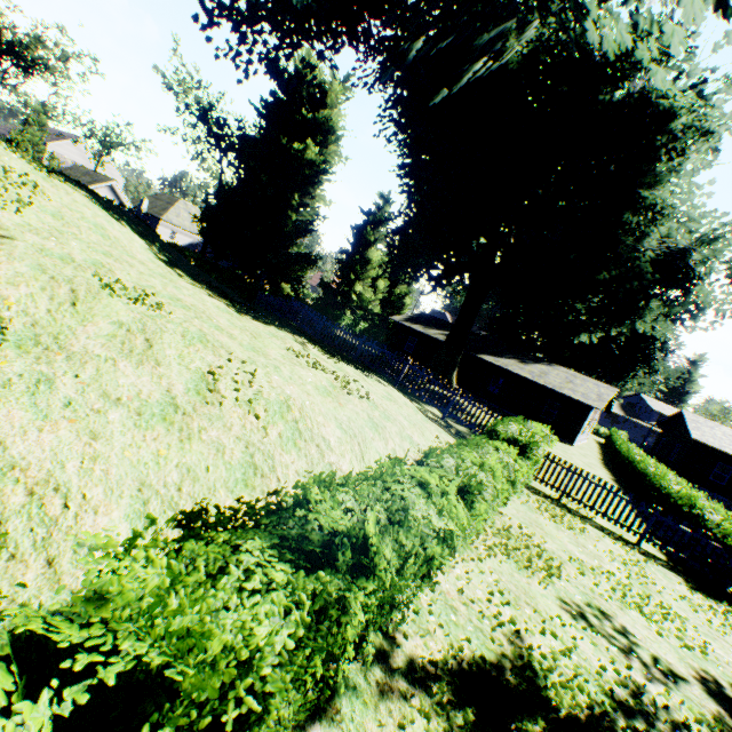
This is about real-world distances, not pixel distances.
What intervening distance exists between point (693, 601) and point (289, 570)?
12.4m

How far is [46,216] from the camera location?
27.2 ft

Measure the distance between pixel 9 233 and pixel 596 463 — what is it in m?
31.1

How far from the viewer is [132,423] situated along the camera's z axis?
4836mm

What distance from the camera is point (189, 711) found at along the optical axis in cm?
156

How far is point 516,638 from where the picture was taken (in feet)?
17.4

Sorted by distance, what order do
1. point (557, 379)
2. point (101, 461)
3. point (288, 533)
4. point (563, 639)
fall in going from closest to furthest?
point (288, 533) < point (101, 461) < point (563, 639) < point (557, 379)

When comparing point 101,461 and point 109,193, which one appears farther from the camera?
point 109,193

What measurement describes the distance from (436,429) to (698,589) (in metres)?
8.38

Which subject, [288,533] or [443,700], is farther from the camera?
[443,700]

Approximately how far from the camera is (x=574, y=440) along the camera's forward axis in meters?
29.3

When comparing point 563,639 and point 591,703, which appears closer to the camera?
point 591,703

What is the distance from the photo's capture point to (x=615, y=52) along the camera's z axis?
7090mm

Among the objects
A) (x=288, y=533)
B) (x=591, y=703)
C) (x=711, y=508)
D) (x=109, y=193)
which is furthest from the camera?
(x=109, y=193)

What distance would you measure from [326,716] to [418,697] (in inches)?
43.1

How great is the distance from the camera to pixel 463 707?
3.94 m

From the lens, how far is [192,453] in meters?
5.14

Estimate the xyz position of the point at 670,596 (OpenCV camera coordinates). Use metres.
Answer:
(7.57, 5.72, 9.09)

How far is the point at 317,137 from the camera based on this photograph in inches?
1416

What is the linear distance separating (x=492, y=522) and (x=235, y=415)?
6563mm

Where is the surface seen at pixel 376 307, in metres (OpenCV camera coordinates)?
(1.41, -7.64, 47.47)

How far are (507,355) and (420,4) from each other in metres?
32.8

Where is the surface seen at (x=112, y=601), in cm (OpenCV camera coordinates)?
(-117, 109, 170)
